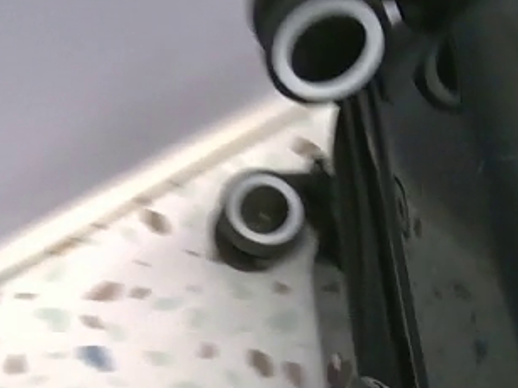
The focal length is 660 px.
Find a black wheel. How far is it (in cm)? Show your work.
Pixel: (259, 226)
Endpoints: (248, 270), (272, 175)
Size in pixels = sqrt((272 - 248)**2 + (270 - 175)**2) = 98 px
Real size ~ 6.7 cm
Depth = focal length * real size / size in pixels = 660 * 6.7 / 98 = 45.1 cm
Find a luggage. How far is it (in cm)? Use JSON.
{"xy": [510, 211], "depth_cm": 20.3}
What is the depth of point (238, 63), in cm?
43.0
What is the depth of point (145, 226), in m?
0.442
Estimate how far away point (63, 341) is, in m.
0.405
